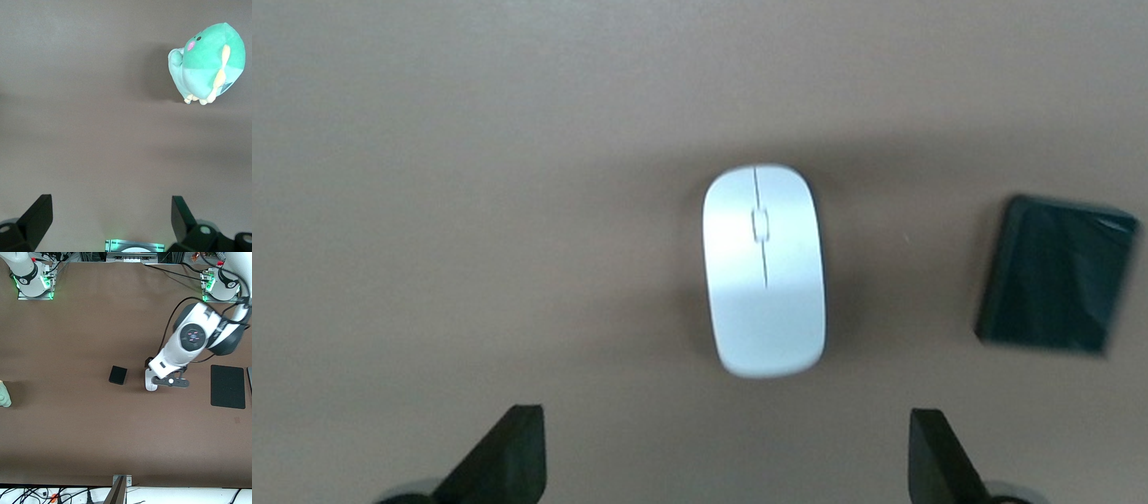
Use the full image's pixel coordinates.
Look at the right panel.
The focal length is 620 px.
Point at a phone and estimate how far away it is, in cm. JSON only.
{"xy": [1054, 274], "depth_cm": 33.6}
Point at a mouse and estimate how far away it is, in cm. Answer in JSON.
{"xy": [764, 268], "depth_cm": 31.1}
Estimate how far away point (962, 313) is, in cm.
34.8
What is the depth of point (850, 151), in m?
0.322
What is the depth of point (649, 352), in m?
0.337
